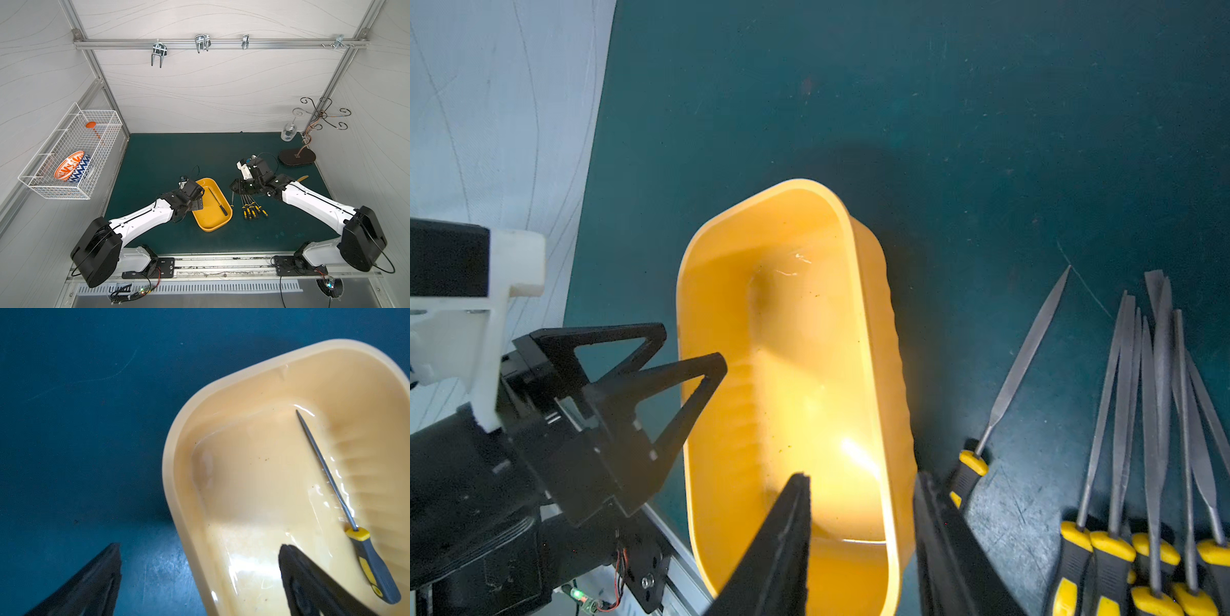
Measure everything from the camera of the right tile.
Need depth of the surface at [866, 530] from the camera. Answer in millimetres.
~243 millimetres
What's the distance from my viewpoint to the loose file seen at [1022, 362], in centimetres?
~19.2 centimetres
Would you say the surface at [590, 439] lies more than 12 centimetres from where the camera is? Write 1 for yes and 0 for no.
1
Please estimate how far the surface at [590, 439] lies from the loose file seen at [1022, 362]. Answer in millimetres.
~230 millimetres
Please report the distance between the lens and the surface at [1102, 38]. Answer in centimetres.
~18.5 centimetres
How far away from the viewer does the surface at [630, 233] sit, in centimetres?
~45.8 centimetres
